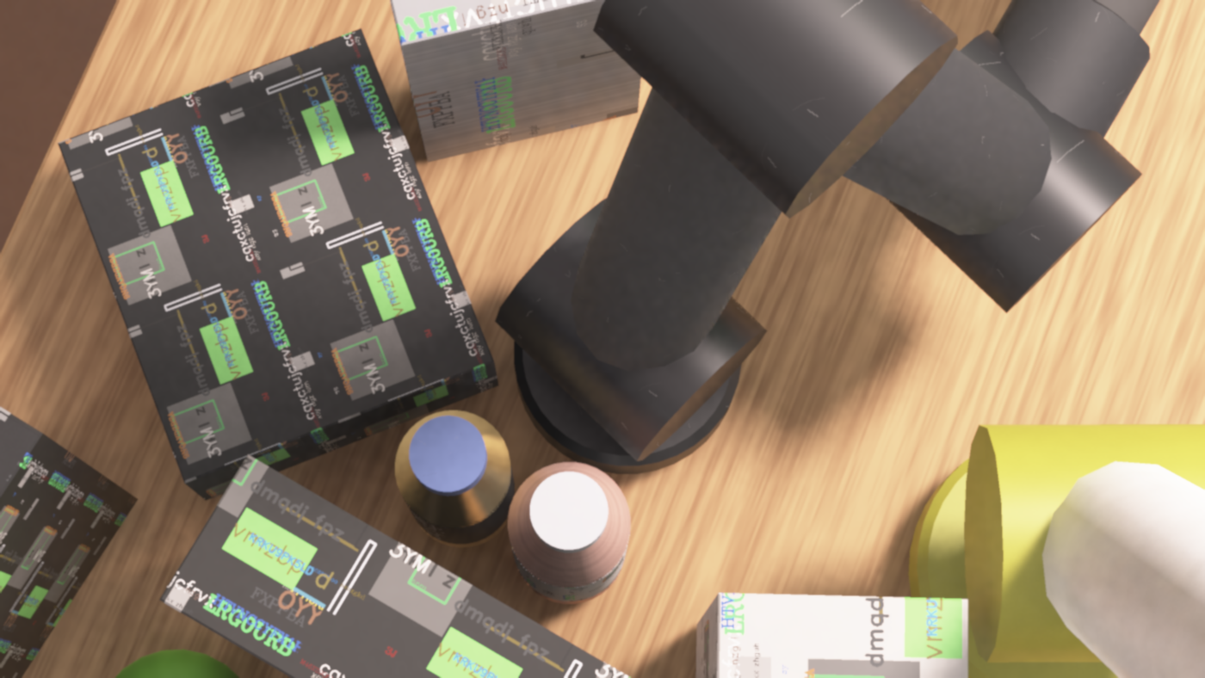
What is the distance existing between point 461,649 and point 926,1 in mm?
421

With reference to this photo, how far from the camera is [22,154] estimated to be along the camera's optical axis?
1.766m

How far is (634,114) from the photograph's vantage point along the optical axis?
112.2cm

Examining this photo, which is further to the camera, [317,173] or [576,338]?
[317,173]

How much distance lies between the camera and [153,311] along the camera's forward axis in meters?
1.040

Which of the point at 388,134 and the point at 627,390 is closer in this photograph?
the point at 627,390

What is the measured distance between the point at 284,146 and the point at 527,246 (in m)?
0.124

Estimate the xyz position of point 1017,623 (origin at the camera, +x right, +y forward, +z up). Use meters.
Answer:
(0.154, 0.913, -0.105)

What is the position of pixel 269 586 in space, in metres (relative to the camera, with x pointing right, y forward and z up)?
(-0.119, 0.878, -0.088)

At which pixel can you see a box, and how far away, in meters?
(279,264), 1.044 meters

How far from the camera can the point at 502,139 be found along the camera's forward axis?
3.641 feet

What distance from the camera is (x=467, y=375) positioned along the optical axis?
1044 millimetres

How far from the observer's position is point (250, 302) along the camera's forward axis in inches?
40.98

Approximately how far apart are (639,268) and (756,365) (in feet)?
0.760

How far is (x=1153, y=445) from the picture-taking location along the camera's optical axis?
3.037 ft

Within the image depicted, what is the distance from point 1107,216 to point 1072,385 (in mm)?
80

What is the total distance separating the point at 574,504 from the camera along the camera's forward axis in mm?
946

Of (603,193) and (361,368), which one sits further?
(603,193)
